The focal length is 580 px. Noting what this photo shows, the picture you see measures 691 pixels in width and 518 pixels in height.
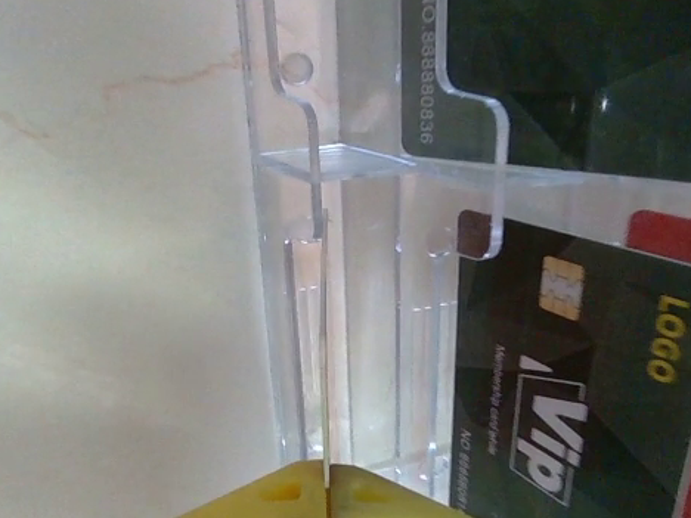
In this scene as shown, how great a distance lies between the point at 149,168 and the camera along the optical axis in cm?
12.6

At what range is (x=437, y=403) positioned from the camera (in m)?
0.171

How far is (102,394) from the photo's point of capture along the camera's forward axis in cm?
13.9

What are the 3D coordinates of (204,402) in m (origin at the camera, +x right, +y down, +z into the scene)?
(-0.037, 0.037, 0.148)

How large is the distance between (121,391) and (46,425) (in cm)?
2.0

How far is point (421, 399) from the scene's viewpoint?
0.170 meters

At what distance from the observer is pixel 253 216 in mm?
137

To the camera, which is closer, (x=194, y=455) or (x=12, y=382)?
(x=12, y=382)

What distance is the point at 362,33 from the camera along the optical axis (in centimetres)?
13.2

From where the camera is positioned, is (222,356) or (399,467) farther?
(399,467)

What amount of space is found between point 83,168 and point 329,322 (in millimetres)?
70

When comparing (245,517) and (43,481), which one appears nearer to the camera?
(245,517)

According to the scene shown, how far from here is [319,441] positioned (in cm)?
16.4

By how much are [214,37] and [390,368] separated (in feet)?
0.316

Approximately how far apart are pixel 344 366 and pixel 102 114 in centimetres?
8.7

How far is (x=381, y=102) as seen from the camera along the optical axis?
0.138m

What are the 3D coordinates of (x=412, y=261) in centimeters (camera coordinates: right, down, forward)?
(1.8, 0.1, 15.4)

